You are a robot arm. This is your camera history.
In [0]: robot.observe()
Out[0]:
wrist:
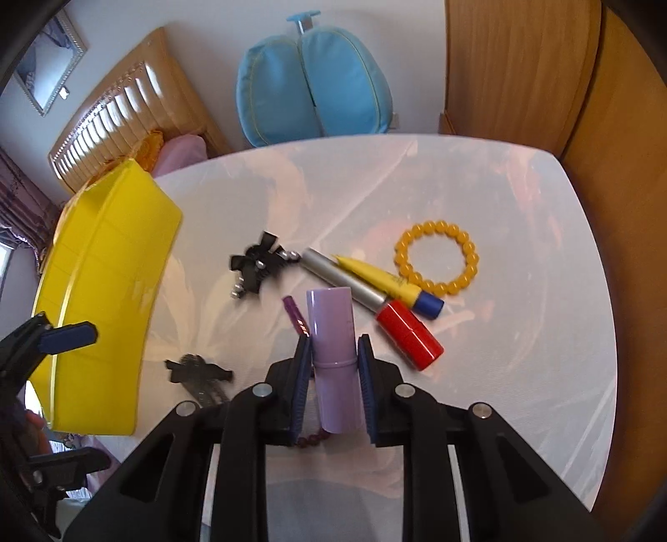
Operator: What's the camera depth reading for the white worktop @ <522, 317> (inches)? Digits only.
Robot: 7.2
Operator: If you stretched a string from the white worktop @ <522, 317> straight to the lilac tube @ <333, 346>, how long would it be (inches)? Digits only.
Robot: 7.0
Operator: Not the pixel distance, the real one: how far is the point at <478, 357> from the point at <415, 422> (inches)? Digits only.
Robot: 6.0
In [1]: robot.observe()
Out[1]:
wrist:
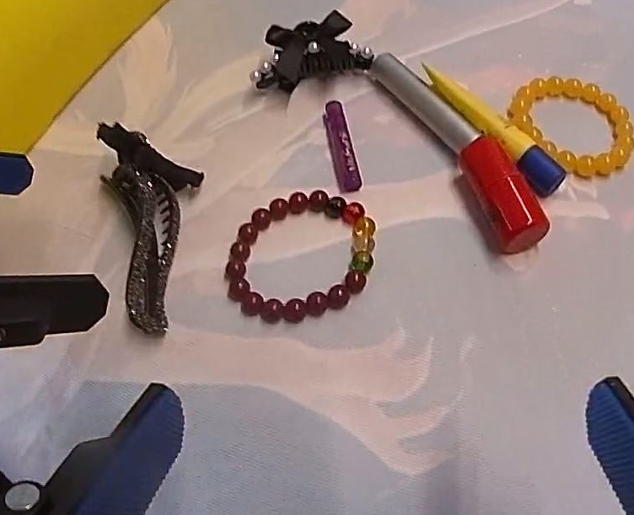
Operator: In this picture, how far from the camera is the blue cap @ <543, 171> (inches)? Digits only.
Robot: 9.3
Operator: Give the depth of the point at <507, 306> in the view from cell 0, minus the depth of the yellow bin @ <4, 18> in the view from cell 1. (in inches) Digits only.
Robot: -2.2
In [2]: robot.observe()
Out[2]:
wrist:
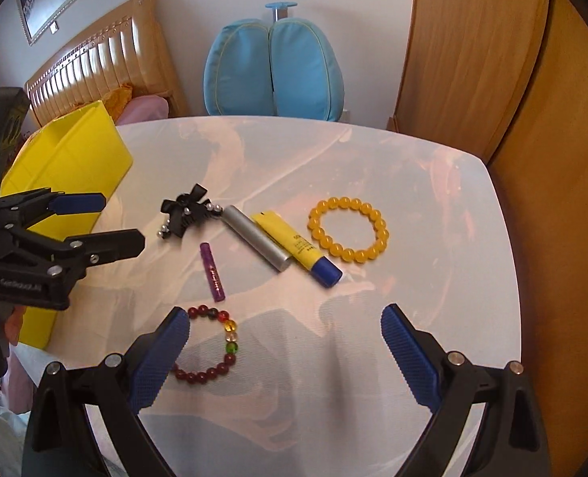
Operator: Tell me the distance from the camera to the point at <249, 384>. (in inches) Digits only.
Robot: 6.6
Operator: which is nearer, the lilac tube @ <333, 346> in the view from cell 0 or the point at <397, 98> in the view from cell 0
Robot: lilac tube @ <333, 346> in the view from cell 0
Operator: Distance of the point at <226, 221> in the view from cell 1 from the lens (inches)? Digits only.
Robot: 10.3
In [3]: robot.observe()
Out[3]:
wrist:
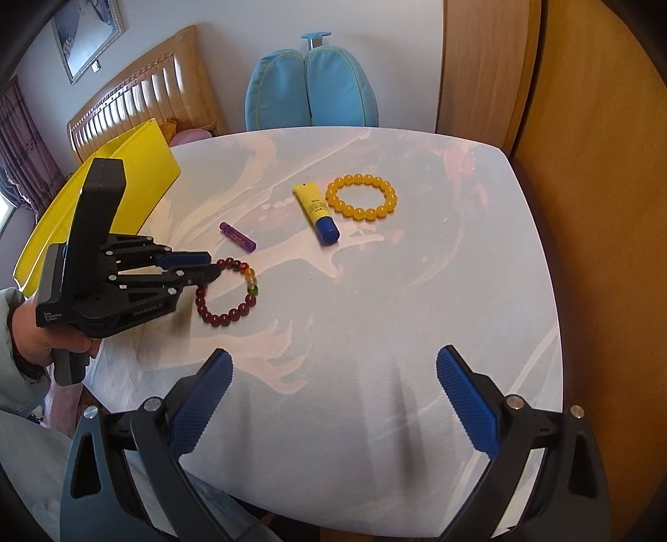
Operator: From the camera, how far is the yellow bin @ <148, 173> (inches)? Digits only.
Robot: 11.4
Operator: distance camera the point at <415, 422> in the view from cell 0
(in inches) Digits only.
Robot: 2.5
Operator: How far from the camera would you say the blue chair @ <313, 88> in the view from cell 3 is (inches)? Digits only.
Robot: 25.3
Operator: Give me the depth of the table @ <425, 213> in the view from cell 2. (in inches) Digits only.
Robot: 9.6
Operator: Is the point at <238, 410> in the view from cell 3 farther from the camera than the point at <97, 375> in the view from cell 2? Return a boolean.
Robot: True
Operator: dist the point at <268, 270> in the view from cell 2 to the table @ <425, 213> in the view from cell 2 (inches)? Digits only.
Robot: 7.1
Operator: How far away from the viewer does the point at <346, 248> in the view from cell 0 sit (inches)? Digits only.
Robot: 9.7
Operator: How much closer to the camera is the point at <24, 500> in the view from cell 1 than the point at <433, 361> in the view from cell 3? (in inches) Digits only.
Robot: 4.1
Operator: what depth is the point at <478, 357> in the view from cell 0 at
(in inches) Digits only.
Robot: 7.1
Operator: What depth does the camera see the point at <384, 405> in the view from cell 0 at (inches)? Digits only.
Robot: 3.0
